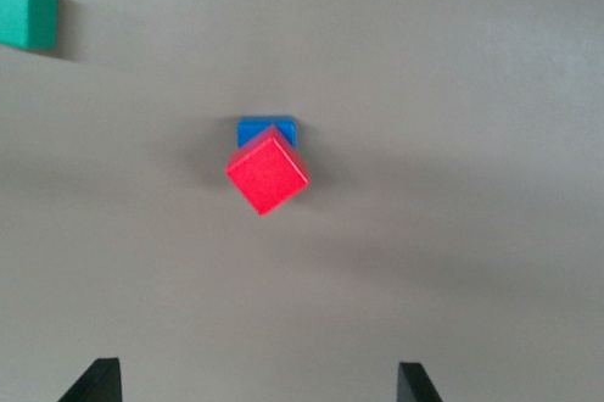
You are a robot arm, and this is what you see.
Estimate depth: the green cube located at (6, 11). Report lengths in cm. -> I'd say 36.3cm.
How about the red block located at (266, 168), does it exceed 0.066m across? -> no
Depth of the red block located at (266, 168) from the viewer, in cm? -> About 36.5cm.
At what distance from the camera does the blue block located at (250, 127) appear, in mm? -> It's roughly 403mm from the lens.
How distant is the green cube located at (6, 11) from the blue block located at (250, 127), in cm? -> 20.8cm
